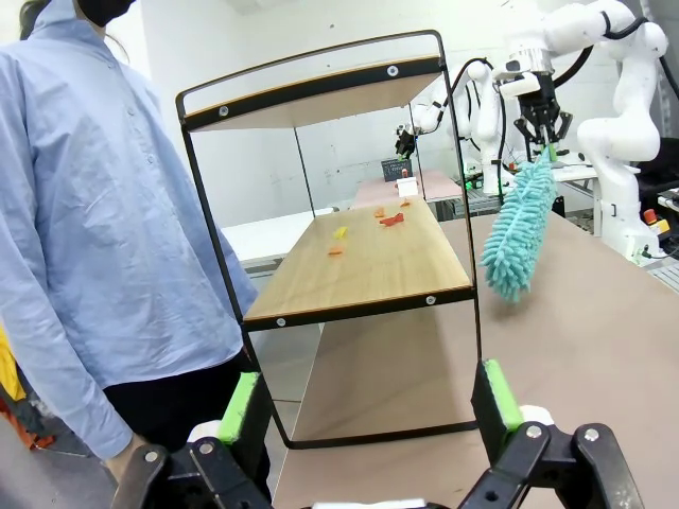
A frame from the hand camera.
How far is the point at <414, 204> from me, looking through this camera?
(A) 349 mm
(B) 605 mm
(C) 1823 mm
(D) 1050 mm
B
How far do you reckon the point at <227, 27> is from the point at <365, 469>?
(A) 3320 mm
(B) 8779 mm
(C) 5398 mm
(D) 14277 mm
A
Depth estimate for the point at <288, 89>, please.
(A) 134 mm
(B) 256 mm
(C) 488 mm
B
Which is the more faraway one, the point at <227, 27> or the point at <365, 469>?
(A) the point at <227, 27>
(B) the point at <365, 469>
A
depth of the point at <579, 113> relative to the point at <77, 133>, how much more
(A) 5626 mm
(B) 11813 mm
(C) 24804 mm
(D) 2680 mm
D
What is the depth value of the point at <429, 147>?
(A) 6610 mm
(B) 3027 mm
B
